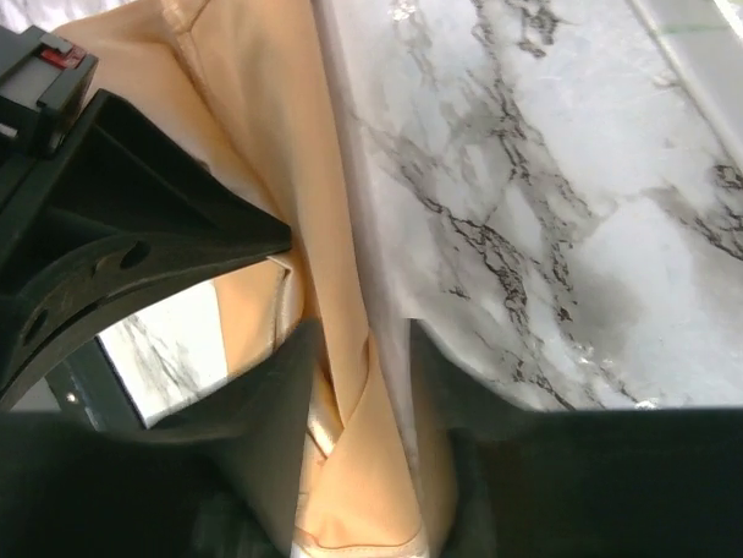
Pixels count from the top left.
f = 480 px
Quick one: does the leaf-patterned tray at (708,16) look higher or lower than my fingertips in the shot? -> Higher
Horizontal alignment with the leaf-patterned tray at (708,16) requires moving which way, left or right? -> Right
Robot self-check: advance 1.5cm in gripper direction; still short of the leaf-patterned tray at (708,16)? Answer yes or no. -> Yes
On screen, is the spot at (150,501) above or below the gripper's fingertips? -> Below
